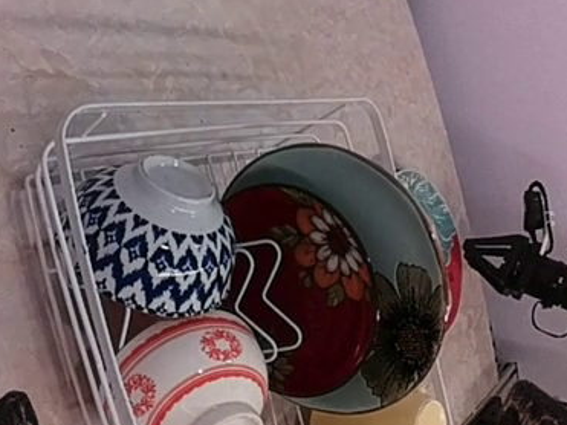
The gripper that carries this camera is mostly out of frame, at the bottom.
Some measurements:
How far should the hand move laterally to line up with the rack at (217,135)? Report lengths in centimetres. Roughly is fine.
My estimate is 4 cm to the left.
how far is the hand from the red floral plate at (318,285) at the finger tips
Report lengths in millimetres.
268 mm.
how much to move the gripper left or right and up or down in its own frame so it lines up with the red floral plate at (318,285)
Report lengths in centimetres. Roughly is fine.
It's 4 cm to the right and 15 cm down.
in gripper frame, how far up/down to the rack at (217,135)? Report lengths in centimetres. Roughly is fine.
In gripper coordinates, the vertical correction needed to align with the rack at (217,135) is 11 cm down.
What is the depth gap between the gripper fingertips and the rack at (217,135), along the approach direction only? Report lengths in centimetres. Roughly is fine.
It's 39 cm.
